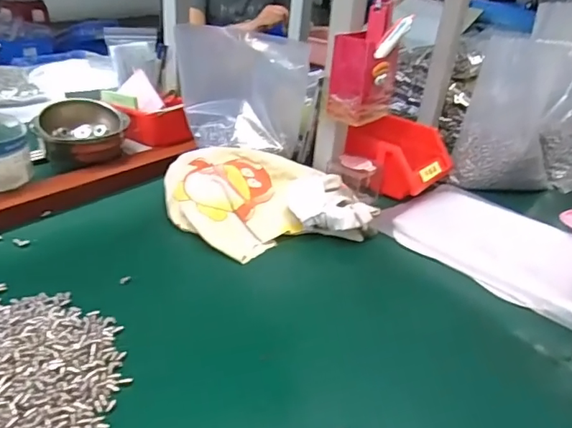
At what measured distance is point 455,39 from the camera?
83.6 cm

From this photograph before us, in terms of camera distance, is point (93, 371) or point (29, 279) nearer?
point (93, 371)

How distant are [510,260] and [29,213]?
0.560 meters

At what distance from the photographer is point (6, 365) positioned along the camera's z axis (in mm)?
382

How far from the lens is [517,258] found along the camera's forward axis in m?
0.575

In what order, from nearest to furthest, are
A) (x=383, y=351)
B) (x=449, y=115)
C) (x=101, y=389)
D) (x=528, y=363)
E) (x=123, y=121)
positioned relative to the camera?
(x=101, y=389) < (x=528, y=363) < (x=383, y=351) < (x=123, y=121) < (x=449, y=115)

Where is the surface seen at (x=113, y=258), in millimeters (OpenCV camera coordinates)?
(-184, 48, 543)

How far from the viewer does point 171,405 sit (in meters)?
0.508

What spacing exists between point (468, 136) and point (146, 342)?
1.799 feet

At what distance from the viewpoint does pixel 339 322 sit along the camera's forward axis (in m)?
0.573

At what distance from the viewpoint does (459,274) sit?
0.564m

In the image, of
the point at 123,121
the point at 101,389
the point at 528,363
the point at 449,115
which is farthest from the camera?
the point at 449,115

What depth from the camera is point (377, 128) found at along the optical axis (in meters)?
0.789

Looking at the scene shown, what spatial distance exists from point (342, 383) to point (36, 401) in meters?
0.312

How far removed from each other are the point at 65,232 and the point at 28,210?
0.216 ft

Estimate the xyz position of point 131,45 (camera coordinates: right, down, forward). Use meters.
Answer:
(-0.276, -0.300, 0.902)

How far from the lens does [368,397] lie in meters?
0.551

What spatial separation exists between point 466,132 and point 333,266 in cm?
33.9

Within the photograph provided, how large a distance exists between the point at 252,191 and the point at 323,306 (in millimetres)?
168

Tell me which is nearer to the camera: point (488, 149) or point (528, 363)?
point (528, 363)

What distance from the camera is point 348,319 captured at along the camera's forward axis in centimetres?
57.3

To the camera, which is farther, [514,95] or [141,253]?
[514,95]

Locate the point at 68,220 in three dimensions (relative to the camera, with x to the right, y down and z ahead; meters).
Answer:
(-0.257, 0.008, 0.599)
